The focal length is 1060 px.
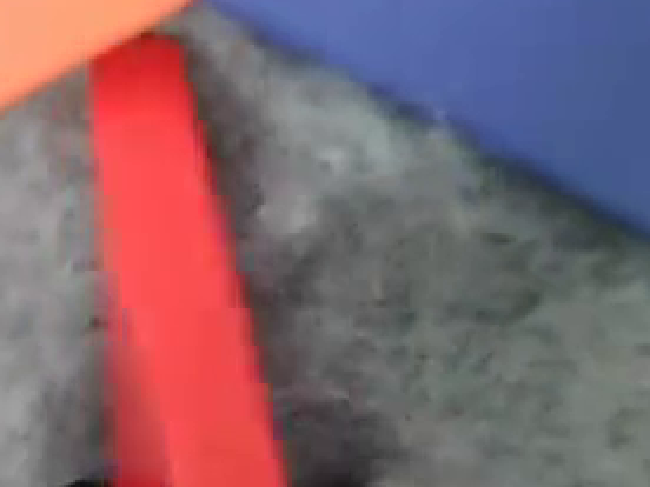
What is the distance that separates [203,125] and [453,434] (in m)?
0.043

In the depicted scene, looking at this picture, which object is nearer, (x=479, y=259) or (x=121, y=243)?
(x=121, y=243)

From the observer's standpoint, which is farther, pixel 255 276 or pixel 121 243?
pixel 255 276

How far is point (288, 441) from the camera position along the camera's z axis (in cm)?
11.7

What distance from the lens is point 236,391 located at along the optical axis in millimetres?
82

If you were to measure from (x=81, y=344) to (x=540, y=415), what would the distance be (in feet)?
0.164

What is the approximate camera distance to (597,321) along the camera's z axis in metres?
0.115

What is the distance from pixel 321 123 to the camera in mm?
105

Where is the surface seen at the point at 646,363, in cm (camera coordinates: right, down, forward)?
(3.3, 1.3, 11.7)

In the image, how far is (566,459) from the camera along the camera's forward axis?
11.9cm

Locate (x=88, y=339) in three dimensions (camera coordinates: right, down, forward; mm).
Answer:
(-25, 10, 110)

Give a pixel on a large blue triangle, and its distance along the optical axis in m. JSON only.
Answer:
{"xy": [561, 17], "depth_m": 0.095}

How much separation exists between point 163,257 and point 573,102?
38 millimetres

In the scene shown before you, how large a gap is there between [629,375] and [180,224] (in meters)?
0.054

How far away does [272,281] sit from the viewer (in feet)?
0.361

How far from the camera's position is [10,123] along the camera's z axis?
102 mm

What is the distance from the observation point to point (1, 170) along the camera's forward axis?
0.337ft
